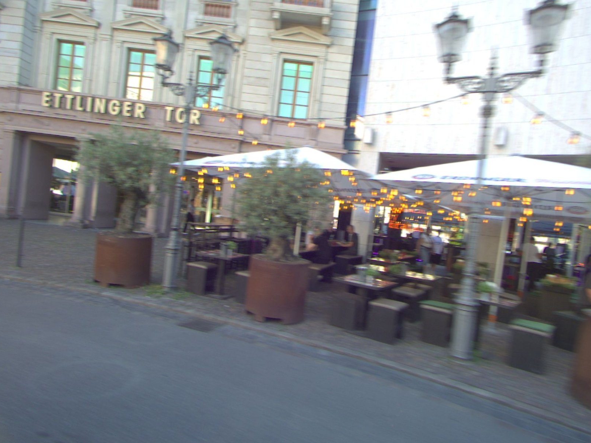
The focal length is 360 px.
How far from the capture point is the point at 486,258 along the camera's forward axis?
459 inches

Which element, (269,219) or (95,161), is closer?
(269,219)

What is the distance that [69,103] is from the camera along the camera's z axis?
46.1 feet

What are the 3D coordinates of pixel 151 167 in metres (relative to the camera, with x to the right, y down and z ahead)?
(-2.58, -0.94, 6.68)

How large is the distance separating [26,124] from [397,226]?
55.2ft

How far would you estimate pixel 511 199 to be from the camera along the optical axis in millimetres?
6240

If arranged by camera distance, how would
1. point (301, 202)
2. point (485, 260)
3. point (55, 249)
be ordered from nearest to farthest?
point (301, 202), point (55, 249), point (485, 260)

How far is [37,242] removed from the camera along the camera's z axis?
1010 centimetres

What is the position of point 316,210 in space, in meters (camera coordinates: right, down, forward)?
(0.30, -0.14, 4.99)

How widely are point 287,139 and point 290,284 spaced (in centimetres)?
200

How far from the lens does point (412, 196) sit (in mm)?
8306

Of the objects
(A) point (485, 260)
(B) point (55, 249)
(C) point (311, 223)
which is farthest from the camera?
(A) point (485, 260)

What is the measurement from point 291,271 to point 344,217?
48.2 ft

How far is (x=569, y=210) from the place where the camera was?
7.12 metres

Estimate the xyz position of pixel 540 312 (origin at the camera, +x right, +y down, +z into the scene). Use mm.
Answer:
(5274, 1891, 7648)

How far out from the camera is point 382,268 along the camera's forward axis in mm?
6993

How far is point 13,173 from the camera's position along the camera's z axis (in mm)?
14525

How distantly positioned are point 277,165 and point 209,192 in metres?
17.0

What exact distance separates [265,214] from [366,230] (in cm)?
917

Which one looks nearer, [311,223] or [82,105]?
[311,223]

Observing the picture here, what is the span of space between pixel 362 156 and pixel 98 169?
987 cm

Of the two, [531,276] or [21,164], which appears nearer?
[531,276]

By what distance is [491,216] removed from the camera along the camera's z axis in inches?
461
